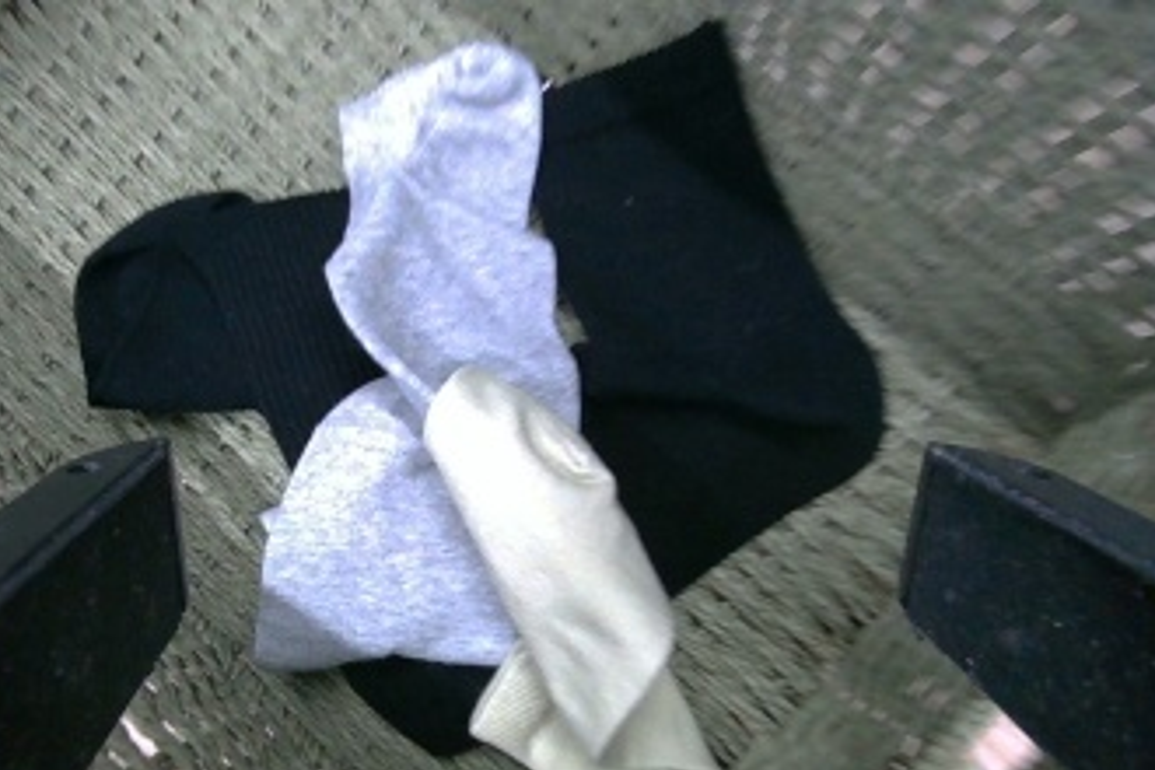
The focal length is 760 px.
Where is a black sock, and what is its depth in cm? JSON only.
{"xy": [715, 330], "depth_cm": 22.5}
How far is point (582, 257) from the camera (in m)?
0.237
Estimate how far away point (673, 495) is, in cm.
22.6
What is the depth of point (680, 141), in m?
0.237
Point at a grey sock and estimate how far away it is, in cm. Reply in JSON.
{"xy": [435, 264], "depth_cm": 22.1}
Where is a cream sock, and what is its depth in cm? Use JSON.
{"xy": [558, 561], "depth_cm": 18.0}
